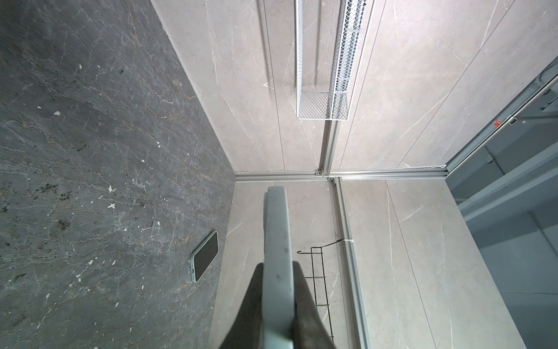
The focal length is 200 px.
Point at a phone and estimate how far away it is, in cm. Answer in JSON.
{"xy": [202, 256], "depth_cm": 55.0}
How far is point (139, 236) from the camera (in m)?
0.345
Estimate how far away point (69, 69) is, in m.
0.244
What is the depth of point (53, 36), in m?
0.228
